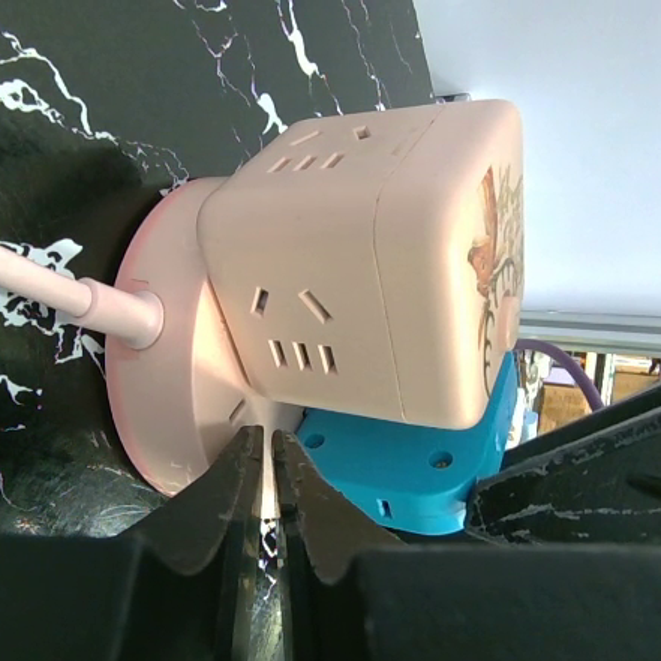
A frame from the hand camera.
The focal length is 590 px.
Euclidean distance to the plug located at (x=363, y=243) from fingertips:
0.064m.
